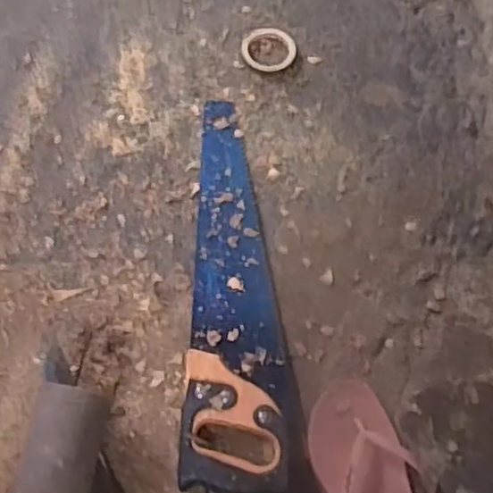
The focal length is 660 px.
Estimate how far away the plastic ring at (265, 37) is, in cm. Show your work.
Edge pixels: (240, 50), (297, 50)
True span ≈ 7.5 cm
Apparent span = 297 - 240 = 57 px
Depth = focal length * true span / apparent span = 660 * 7.5 / 57 = 86.8 cm
